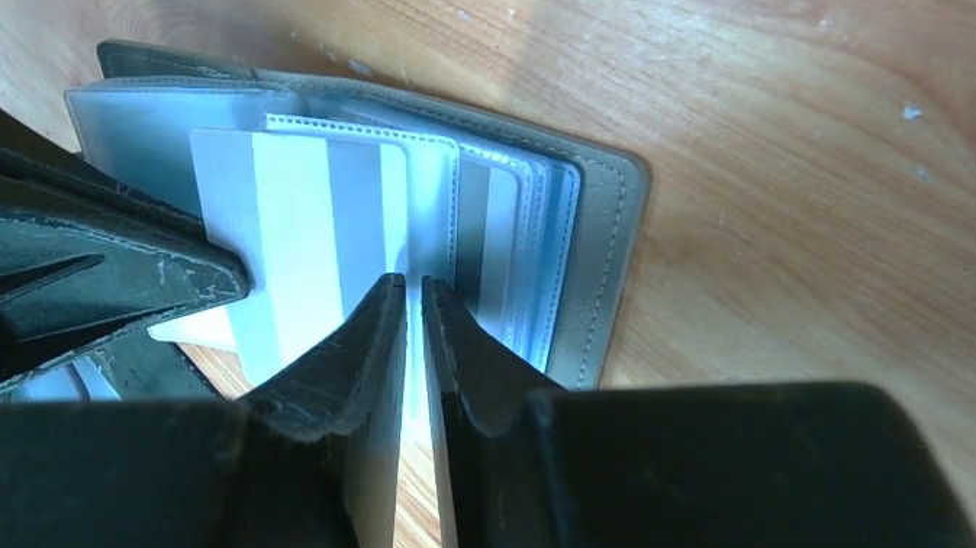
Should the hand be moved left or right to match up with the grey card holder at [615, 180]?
right

